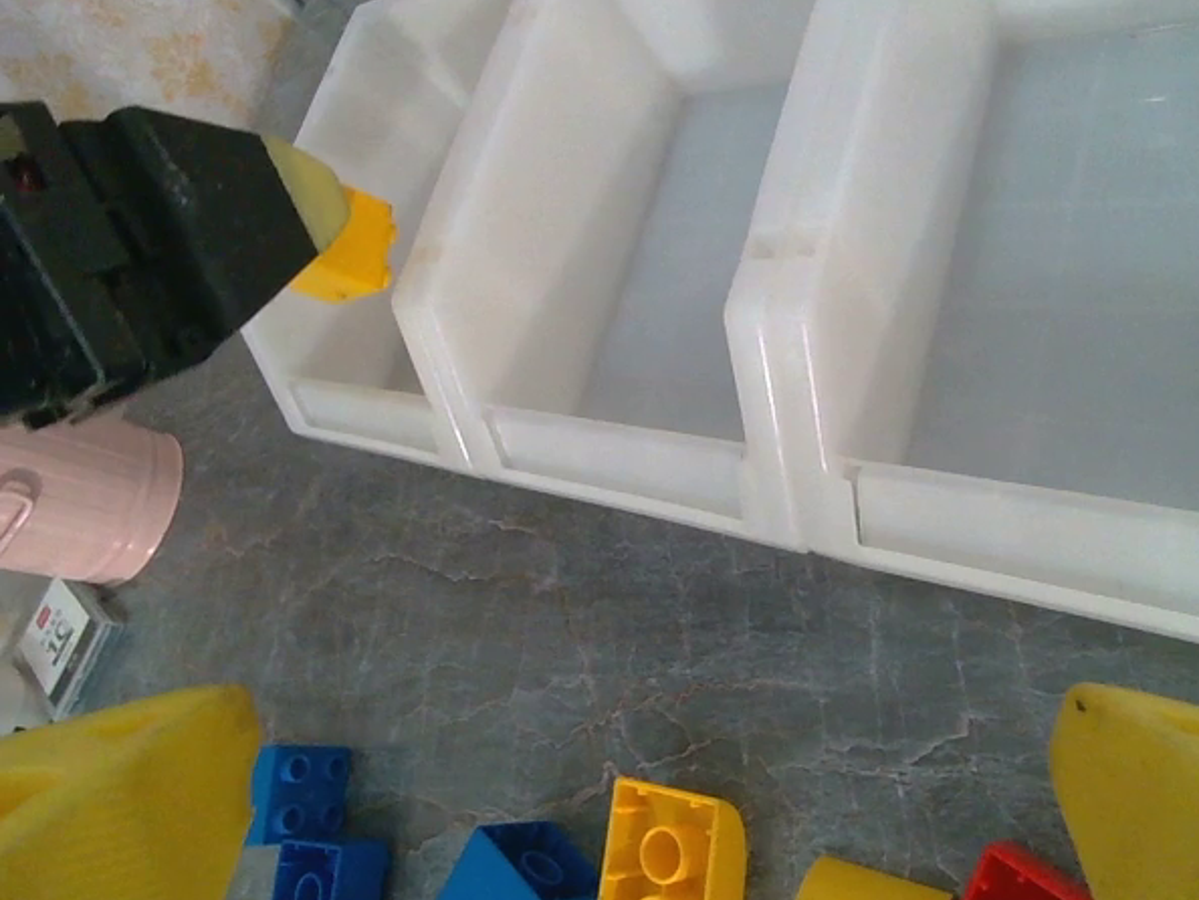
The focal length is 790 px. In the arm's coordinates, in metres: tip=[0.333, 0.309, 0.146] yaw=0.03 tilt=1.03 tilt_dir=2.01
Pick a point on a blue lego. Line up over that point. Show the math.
Blue lego: at (297, 781)
Where the gripper would land: (947, 764)
Gap right in the image ≈ -0.215 m
Gap up in the image ≈ -0.002 m
Image right, in the arm's axes = (cos(yaw), sin(yaw)) = (cos(0.03), sin(0.03)) = (1.000, 0.030)
Image up, in the arm's axes = (-sin(yaw), cos(yaw)) = (-0.030, 1.000)
Move = gap right · image right + gap up · image up = -0.215 · (1.000, 0.030) + (-0.002) · (-0.030, 1.000) = (-0.215, -0.008) m
Target = tip + move = (0.333, 0.309) + (-0.215, -0.008) = (0.118, 0.301) m
Distance to move = √((-0.215)² + (-0.008)²) = 0.215 m
Lined up to begin with (within 0.02 m)? 0.215 ≥ 0.02, so no
